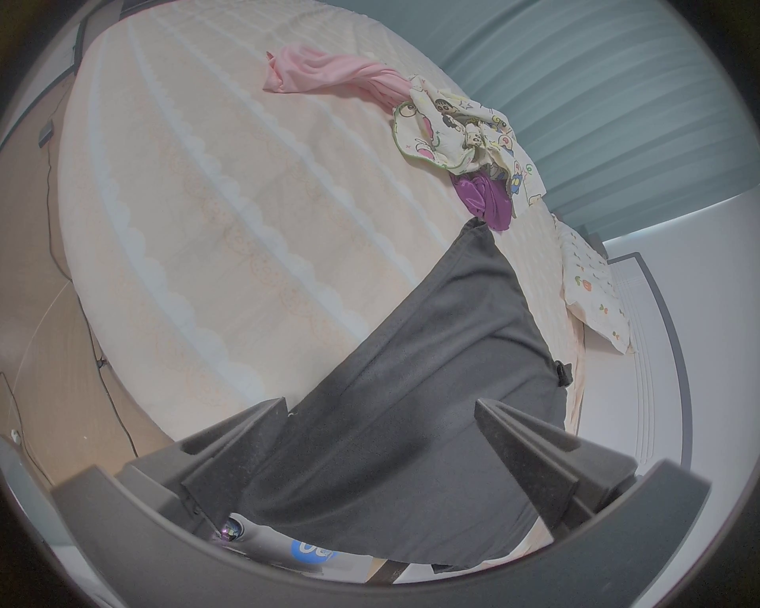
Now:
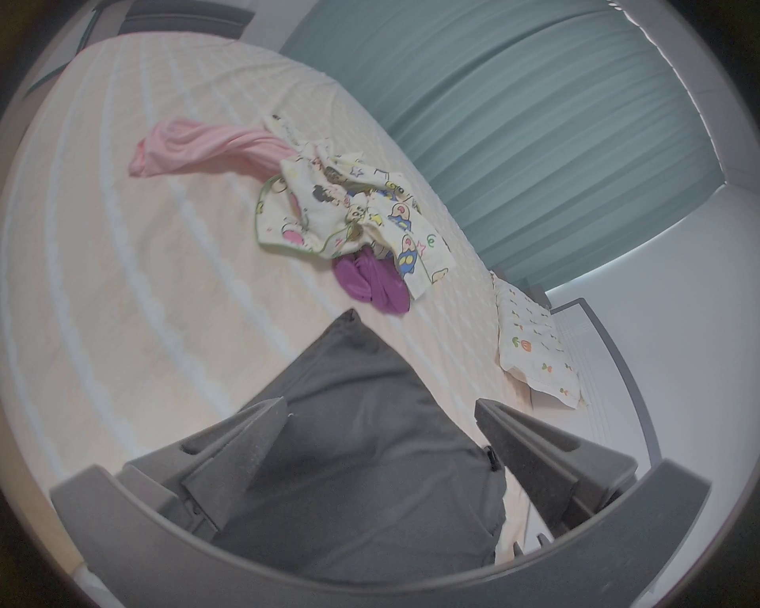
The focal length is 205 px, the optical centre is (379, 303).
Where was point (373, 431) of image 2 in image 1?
[497, 316]
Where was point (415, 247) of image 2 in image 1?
[521, 172]
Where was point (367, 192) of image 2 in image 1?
[476, 123]
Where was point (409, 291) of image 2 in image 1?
[513, 210]
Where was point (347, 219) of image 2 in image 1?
[467, 143]
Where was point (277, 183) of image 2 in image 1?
[405, 109]
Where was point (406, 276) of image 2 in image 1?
[513, 195]
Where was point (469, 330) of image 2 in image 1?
[542, 260]
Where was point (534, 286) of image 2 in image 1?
[592, 235]
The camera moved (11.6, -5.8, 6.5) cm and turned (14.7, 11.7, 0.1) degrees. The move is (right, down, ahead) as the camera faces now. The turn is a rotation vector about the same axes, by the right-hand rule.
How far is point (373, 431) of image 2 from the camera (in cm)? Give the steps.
In image 1: (497, 316)
Lens distortion: too large to triangulate
Depth by eye ≈ 20.8 cm
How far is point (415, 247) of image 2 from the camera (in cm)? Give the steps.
In image 1: (521, 172)
Lens distortion: too large to triangulate
Depth by eye ≈ 27.1 cm
